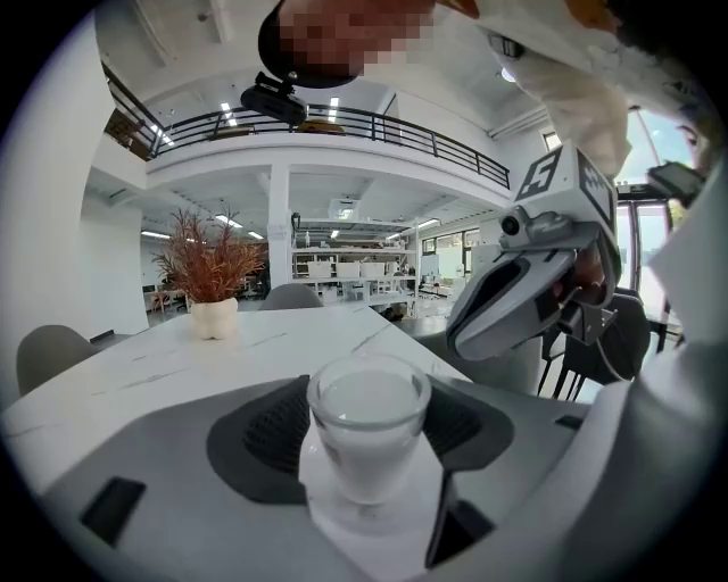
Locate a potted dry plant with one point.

(211, 277)

